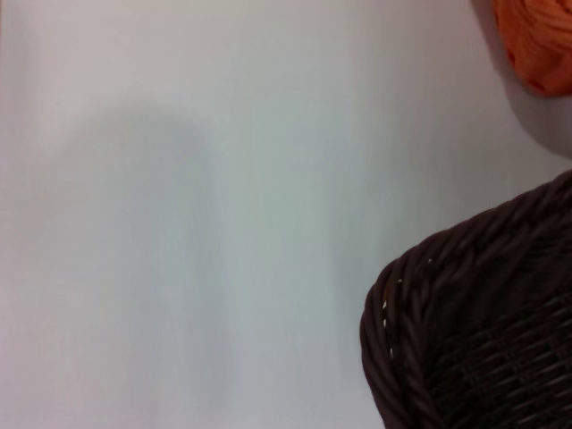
Which one's further back, the surface at (51, 25) or the surface at (372, 362)? Answer: The surface at (51, 25).
Need the closer of the surface at (302, 92) and the surface at (547, 274) to the camera. Answer: The surface at (547, 274).
How far is it from the surface at (547, 274) over to the surface at (73, 242)? Round it. Answer: 0.22m.
which of the surface at (4, 87) and the surface at (513, 317) does the camera see from farther away Answer: The surface at (4, 87).
how far the surface at (302, 92) from the surface at (51, 25)
Round it. Answer: 0.14m.
depth from camera for the surface at (73, 242)
Round it. Answer: 0.27m.
